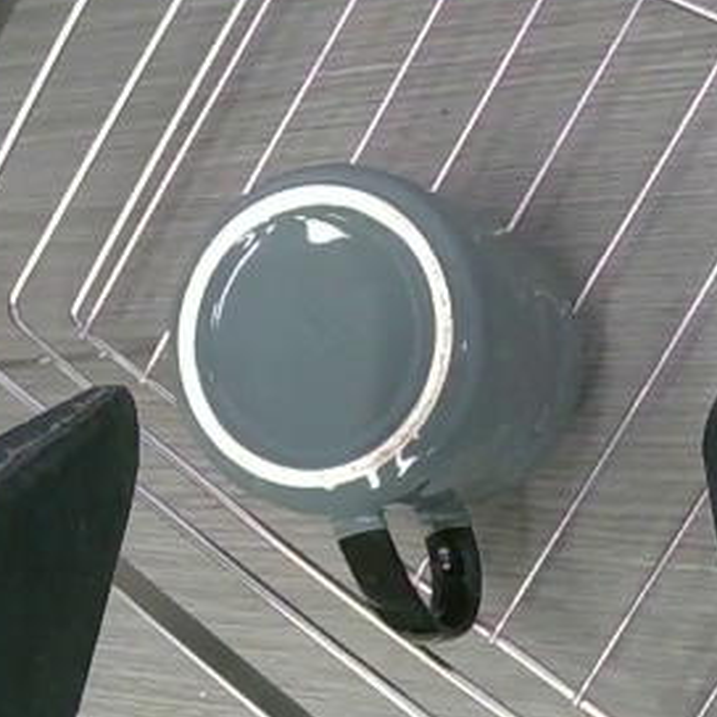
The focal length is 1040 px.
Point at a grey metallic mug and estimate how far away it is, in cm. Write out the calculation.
Location: (380, 351)
Edge pixels: (302, 510), (444, 204)
Size in pixels = sqrt((444 - 302)^2 + (510 - 204)^2) = 337 px
True size ≈ 7.7 cm
Depth = focal length * true size / size in pixels = 1040 * 7.7 / 337 = 23.8 cm
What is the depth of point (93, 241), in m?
0.403
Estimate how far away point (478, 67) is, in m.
0.356
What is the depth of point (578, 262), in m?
0.335
